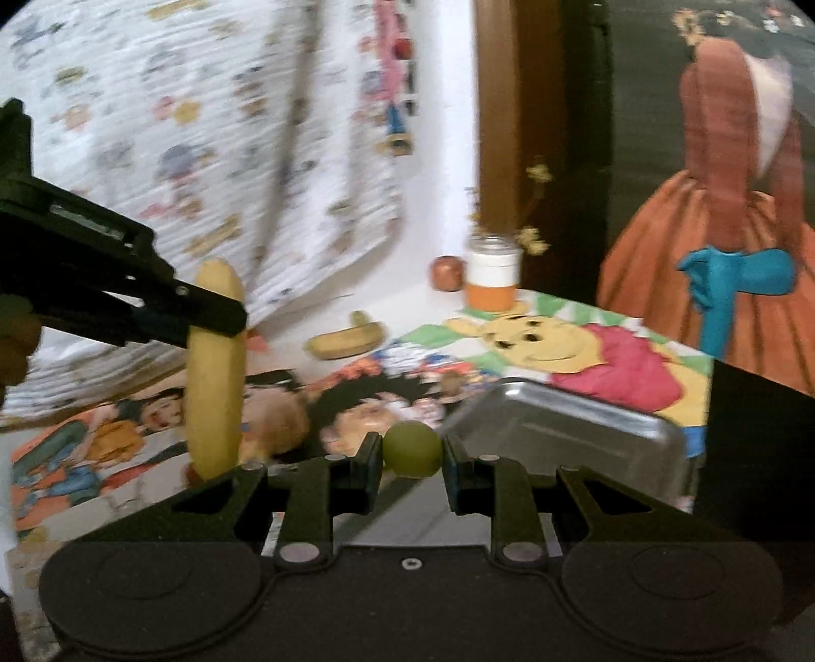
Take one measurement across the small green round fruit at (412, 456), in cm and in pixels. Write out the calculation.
Actual size ~ 2.1 cm
Endpoints: (412, 421), (412, 478)
Size in pixels = 478 - 421 = 57 px
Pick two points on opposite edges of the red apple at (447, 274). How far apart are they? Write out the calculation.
Actual size ~ 6.3 cm
Endpoints: (447, 255), (447, 292)
Size in pixels = 292 - 255 = 37 px
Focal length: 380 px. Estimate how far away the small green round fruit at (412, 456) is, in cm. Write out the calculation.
Distance from the camera = focal length * actual size / size in pixels = 380 * 2.1 / 57 = 14.0 cm
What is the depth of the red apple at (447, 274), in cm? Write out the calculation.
Distance from the camera = focal length * actual size / size in pixels = 380 * 6.3 / 37 = 64.7 cm
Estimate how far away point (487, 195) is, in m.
0.596
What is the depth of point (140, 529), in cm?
5.2
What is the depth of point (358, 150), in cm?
46.1
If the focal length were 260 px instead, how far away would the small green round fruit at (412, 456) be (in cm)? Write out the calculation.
Distance from the camera = focal length * actual size / size in pixels = 260 * 2.1 / 57 = 9.6 cm
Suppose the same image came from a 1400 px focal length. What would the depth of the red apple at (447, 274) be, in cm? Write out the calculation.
Distance from the camera = focal length * actual size / size in pixels = 1400 * 6.3 / 37 = 238.4 cm
